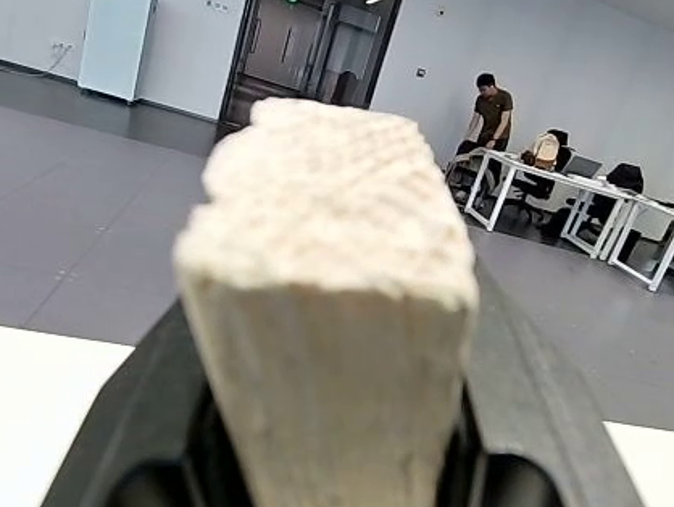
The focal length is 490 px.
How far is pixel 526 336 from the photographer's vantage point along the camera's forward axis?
65mm

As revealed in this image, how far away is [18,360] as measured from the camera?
0.428 m

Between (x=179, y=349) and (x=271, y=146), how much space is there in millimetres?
30

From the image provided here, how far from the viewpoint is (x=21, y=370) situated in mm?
418

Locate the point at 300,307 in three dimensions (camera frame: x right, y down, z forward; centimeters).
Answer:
(-0.4, 0.6, 5.2)

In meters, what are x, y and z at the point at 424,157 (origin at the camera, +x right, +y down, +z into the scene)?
(0.013, -0.014, 0.070)

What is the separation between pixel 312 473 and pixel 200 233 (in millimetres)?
35

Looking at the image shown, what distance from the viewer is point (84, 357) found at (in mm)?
450

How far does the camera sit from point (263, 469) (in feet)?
0.217

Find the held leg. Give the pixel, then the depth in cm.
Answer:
(328, 354), 5.5 cm

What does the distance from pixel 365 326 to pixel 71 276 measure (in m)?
2.184

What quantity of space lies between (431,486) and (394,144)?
47 millimetres

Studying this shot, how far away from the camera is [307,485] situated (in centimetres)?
6.7

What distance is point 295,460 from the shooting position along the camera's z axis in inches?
2.55

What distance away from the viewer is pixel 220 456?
0.210 ft
